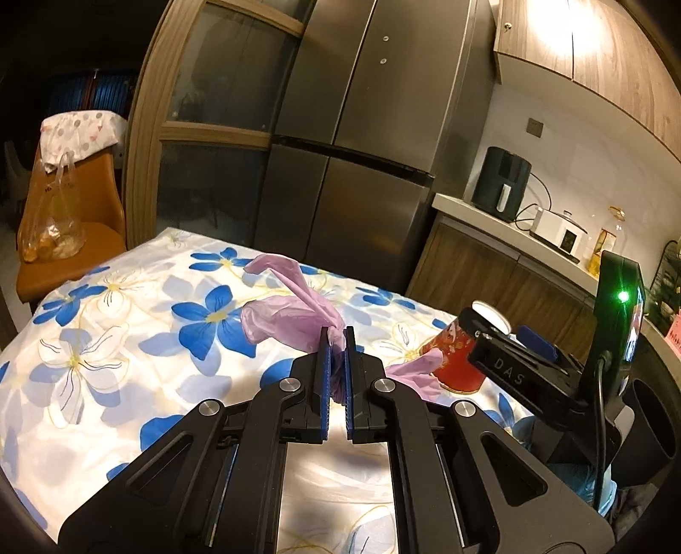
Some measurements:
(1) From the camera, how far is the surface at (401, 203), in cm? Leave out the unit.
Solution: 74.9
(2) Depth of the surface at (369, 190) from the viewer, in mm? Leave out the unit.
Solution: 796
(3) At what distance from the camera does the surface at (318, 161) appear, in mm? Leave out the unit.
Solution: 885
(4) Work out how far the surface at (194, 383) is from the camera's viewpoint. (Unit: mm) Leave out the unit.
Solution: 163
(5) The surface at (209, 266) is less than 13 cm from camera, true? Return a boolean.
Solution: false
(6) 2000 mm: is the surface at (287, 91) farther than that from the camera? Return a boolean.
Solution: false
